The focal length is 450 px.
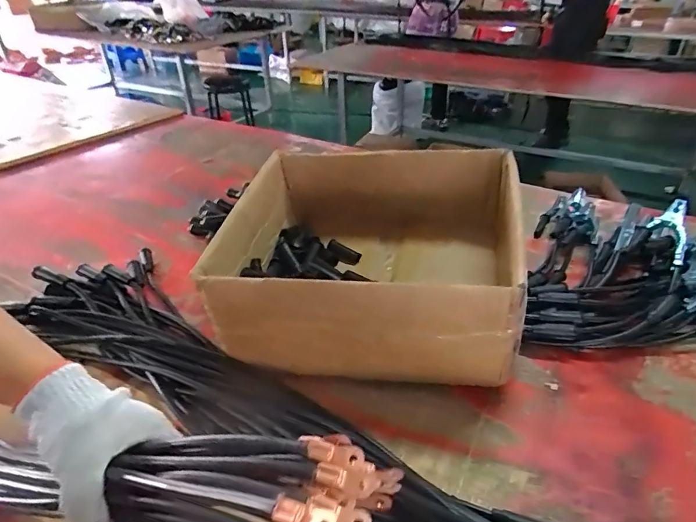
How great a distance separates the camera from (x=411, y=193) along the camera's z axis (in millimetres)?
801

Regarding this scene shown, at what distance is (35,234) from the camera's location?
103.6cm

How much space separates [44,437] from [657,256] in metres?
0.860

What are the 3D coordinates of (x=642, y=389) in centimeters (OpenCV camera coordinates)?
(40.7, 17.7, 59.0)

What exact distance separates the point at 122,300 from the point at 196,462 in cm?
51.5

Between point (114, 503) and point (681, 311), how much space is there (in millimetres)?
751

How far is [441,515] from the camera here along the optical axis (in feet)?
1.345

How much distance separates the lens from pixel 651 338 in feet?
2.042

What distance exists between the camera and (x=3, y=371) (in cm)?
36.0

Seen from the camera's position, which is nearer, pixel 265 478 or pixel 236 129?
pixel 265 478

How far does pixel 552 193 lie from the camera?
1.101 meters

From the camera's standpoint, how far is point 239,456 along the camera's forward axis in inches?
11.90

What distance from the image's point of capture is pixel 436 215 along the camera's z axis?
808 millimetres

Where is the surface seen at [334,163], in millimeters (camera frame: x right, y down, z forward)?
(-23, -177, 817)

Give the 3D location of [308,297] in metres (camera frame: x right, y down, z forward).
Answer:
(-0.044, 0.041, 0.519)

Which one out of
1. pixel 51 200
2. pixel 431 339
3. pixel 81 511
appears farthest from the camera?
pixel 51 200

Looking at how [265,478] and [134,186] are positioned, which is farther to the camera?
[134,186]

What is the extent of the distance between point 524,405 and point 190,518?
43.0 cm

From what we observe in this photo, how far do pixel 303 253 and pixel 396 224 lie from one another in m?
0.205

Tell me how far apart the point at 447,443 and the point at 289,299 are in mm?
256

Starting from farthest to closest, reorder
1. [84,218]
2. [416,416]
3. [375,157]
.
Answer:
[84,218], [375,157], [416,416]

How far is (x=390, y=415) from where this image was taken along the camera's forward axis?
573 mm

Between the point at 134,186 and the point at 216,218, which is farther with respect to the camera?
the point at 134,186
